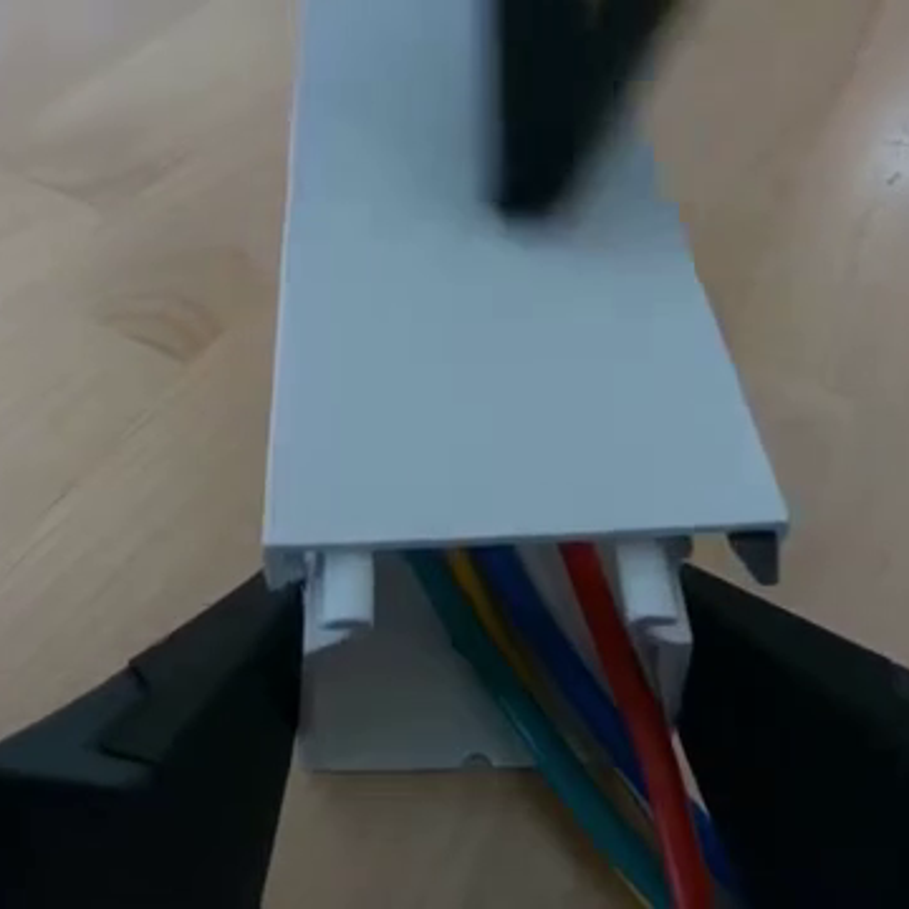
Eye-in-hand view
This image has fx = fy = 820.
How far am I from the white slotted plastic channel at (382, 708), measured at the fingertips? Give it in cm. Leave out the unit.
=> 2
